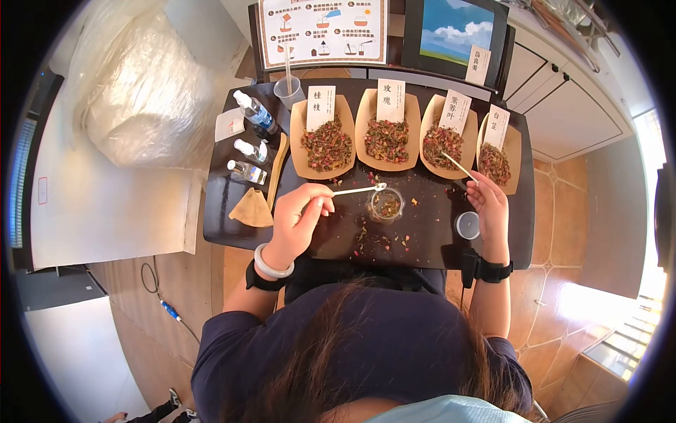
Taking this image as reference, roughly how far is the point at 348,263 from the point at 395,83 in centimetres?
37.4

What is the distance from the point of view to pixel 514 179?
35.3cm

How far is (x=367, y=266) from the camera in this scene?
1.324 feet

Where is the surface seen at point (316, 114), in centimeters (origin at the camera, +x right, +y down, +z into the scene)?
(-5.1, -20.9, 39.9)

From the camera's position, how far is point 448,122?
1.249ft

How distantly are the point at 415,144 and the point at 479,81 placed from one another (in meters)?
0.279

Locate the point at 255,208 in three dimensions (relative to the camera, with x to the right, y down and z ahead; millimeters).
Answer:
(-174, -19, 412)

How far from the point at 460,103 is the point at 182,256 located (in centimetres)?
162.2

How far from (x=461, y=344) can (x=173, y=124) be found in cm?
75.1

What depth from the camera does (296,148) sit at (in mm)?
397

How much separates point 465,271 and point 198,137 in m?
0.768

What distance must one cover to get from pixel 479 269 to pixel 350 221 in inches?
12.43

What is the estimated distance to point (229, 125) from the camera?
43.1 cm

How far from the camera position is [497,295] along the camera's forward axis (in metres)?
0.274

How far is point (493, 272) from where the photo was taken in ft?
0.955

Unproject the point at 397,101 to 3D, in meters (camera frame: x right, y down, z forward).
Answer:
(0.112, -0.234, 0.380)

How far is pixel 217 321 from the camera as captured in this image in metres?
0.261

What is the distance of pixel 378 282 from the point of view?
1.322 ft
